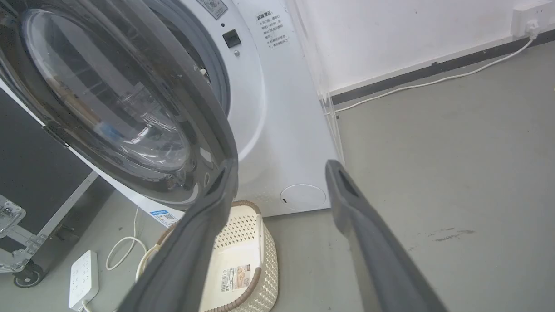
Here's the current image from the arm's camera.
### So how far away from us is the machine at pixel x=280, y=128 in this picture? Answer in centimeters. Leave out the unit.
42.0

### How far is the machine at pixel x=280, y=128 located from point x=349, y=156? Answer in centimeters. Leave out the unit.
39.0

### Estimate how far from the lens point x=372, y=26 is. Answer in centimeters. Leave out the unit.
75.8

